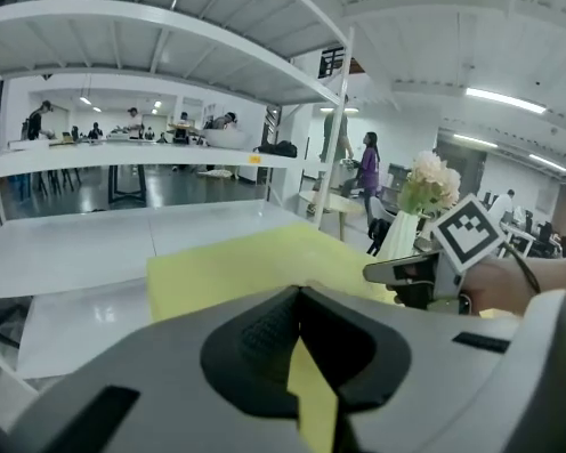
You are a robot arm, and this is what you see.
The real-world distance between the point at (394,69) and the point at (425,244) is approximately 2891 mm.
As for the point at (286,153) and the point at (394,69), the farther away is the point at (394,69).
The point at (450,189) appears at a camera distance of 274 mm.
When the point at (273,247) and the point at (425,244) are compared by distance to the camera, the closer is the point at (273,247).
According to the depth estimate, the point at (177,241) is 741 mm from the camera.
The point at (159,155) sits 436 mm from the camera.
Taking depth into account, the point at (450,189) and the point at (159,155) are 773 mm apart.
